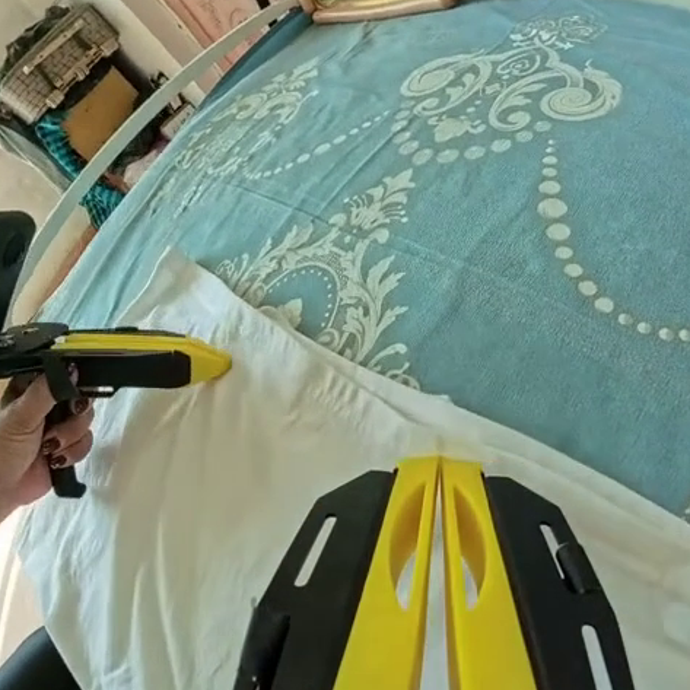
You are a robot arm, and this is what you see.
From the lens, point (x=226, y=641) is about 203 millimetres away.
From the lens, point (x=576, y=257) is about 225 millimetres away.
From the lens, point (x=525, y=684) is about 45 millimetres away.
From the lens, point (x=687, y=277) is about 184 millimetres away.
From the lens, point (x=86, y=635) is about 267 millimetres away.
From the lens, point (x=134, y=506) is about 297 millimetres away.
